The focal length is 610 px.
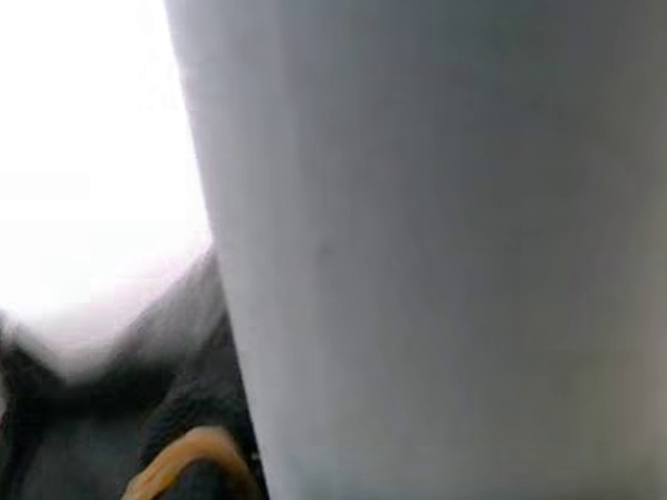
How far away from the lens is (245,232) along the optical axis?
0.062 meters

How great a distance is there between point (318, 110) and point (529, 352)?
1.15 inches

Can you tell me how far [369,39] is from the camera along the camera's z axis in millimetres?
46

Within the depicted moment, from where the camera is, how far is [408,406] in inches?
2.42

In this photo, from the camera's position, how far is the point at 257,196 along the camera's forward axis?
0.058m

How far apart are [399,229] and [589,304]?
0.019 meters

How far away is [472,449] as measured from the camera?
63 mm

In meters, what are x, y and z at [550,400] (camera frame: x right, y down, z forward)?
(0.021, 0.015, 0.059)

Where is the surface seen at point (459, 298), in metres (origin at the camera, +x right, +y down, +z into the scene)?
(0.011, 0.004, 0.054)

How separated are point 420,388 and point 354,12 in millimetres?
36

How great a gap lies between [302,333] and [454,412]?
0.057 ft

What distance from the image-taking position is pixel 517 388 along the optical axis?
0.191 feet

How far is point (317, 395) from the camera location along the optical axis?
0.066 metres

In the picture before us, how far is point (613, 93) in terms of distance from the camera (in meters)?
0.045

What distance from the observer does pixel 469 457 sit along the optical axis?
0.208ft

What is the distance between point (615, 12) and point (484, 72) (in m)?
0.010

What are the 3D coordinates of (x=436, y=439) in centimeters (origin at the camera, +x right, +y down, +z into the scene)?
(1.1, 1.9, 6.3)
